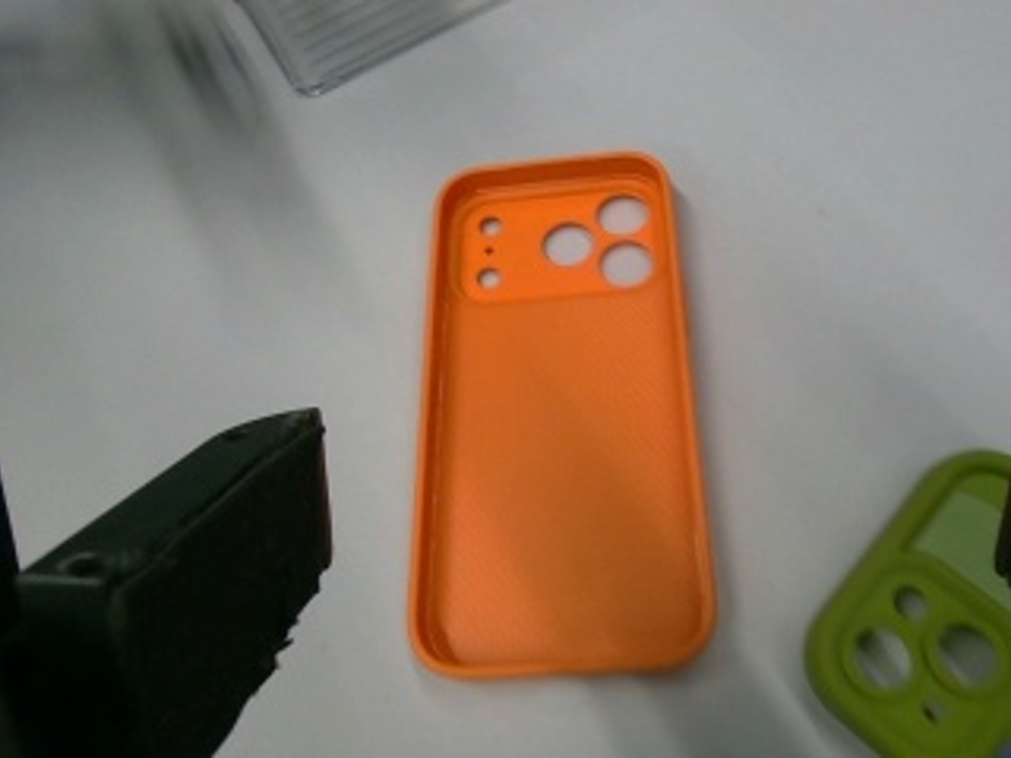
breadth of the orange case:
7.5 cm
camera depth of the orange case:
19.1 cm
